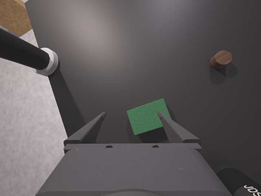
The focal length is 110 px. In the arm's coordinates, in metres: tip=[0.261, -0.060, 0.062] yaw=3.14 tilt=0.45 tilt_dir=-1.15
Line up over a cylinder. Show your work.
Cylinder: at (221, 59)
Going straight down, the gripper lands at: (140, 111)
Error right in the image ≈ 0.185 m
Error up in the image ≈ 0.114 m
Image right, in the arm's axes = (cos(yaw), sin(yaw)) = (cos(3.14), sin(3.14)) = (-1.000, 0.002)
Image up, in the arm's axes = (-sin(yaw), cos(yaw)) = (-0.002, -1.000)
Move = error right × image right + error up × image up = 0.185 × (-1.000, 0.002) + 0.114 × (-0.002, -1.000) = (-0.185, -0.114) m
Target = tip + move = (0.261, -0.060) + (-0.185, -0.114) = (0.076, -0.174) m
Distance to move = √((-0.185)² + (-0.114)²) = 0.217 m
Lined up before the move (within 0.02 m)? 0.217 ≥ 0.02, so no
